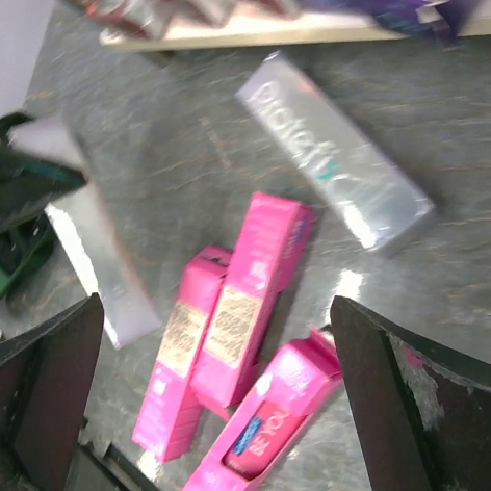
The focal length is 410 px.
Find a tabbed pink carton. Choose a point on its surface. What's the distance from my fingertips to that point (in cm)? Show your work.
Where the fingertips would meet: at (216, 307), depth ≈ 14.9 cm
Tabbed pink carton: at (166, 423), depth ≈ 32.7 cm
Ahead = object depth − fingertip depth = 32.7 − 14.9 = 17.8 cm
Right of the fingertips ≈ -4.2 cm
Down from the fingertips ≈ 11.9 cm
Total distance = √(ahead² + right² + down²) = √(17.8² + (-4.2)² + 11.9²) = 21.8 cm
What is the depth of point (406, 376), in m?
0.09
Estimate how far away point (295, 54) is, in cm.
34.1
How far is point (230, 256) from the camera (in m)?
0.34
